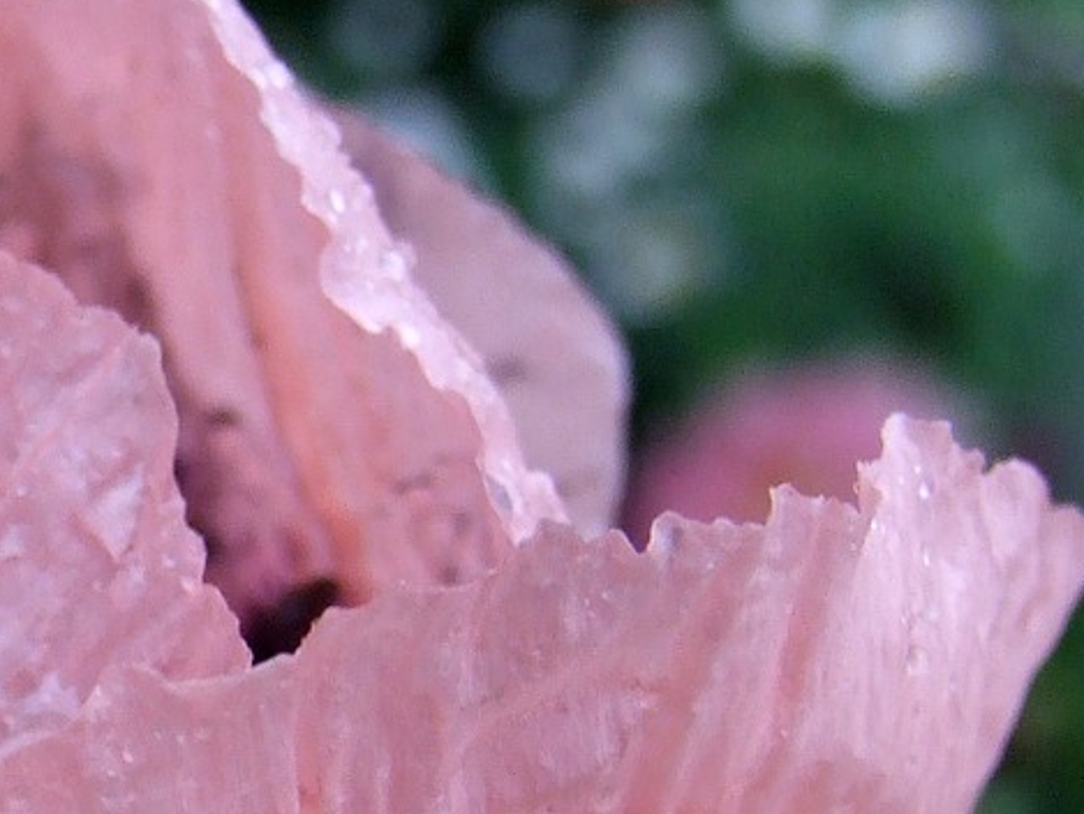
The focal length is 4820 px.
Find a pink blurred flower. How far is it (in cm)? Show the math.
Location: (777, 440)
Edge pixels: (629, 498), (930, 378)
Apparent size = √((930 - 629)² + (498 - 378)²) = 324 px
Actual size ≈ 5.0 cm
Distance from the camera = focal length · actual size / apparent size = 4820 · 5.0 / 324 = 74.4 cm
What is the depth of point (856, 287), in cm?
95.9
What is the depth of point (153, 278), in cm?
36.3
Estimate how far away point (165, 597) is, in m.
0.35
